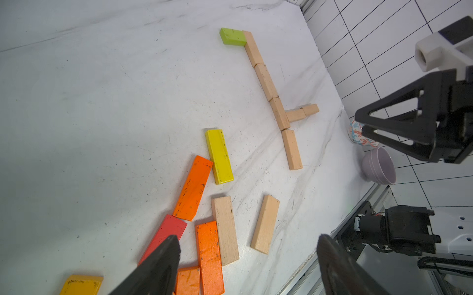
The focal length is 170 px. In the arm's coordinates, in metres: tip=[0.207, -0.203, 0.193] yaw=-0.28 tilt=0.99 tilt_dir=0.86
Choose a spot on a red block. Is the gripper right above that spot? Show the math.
Red block: pixel (173, 225)
Where the gripper would land: (177, 229)
Offset right in the image ≈ -0.009 m
Offset up in the image ≈ 0.006 m
Image right, in the arm's axes = (cos(yaw), sin(yaw)) = (cos(-0.28), sin(-0.28)) = (0.961, -0.276)
Image up, in the arm's axes = (-sin(yaw), cos(yaw)) = (0.276, 0.961)
Move = offset right × image right + offset up × image up = -0.009 × (0.961, -0.276) + 0.006 × (0.276, 0.961) = (-0.007, 0.008) m
New position = tip + move = (0.207, -0.203) + (-0.007, 0.008) = (0.200, -0.195) m
Length of the move = √((-0.007)² + 0.008²) = 0.011 m
Lined up (within 0.02 m)? 0.011 < 0.02, so yes
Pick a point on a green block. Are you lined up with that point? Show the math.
Green block: pixel (234, 37)
Where the gripper would land: (177, 229)
Offset right in the image ≈ 0.064 m
Offset up in the image ≈ 0.382 m
Image right, in the arm's axes = (cos(yaw), sin(yaw)) = (cos(-0.28), sin(-0.28)) = (0.961, -0.276)
Image up, in the arm's axes = (-sin(yaw), cos(yaw)) = (0.276, 0.961)
Move = offset right × image right + offset up × image up = 0.064 × (0.961, -0.276) + 0.382 × (0.276, 0.961) = (0.167, 0.349) m
New position = tip + move = (0.207, -0.203) + (0.167, 0.349) = (0.374, 0.146) m
Length of the move = √(0.167² + 0.349²) = 0.387 m
Lined up (within 0.02 m)? 0.387 ≥ 0.02, so no
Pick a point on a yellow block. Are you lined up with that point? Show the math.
Yellow block: pixel (214, 135)
Where the gripper would land: (177, 229)
Offset right in the image ≈ 0.037 m
Offset up in the image ≈ 0.139 m
Image right, in the arm's axes = (cos(yaw), sin(yaw)) = (cos(-0.28), sin(-0.28)) = (0.961, -0.276)
Image up, in the arm's axes = (-sin(yaw), cos(yaw)) = (0.276, 0.961)
Move = offset right × image right + offset up × image up = 0.037 × (0.961, -0.276) + 0.139 × (0.276, 0.961) = (0.074, 0.123) m
New position = tip + move = (0.207, -0.203) + (0.074, 0.123) = (0.281, -0.080) m
Length of the move = √(0.074² + 0.123²) = 0.144 m
Lined up (within 0.02 m)? 0.144 ≥ 0.02, so no
